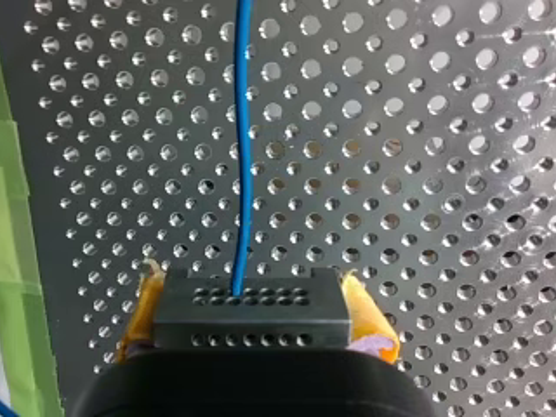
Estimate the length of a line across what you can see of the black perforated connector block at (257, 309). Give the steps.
Actual span ≈ 3.8 cm
Edge pixels: (157, 309), (346, 309)
Span in the image = 346 − 157 = 189 px
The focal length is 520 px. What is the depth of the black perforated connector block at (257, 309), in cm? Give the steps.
Depth = focal length × actual span / span in the image = 520 × 3.8 / 189 = 10.5 cm
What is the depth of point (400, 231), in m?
0.279
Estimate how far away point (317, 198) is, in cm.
28.3
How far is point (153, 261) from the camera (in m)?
0.312
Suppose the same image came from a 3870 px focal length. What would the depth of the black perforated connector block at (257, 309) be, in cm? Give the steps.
Depth = focal length × actual span / span in the image = 3870 × 3.8 / 189 = 77.8 cm
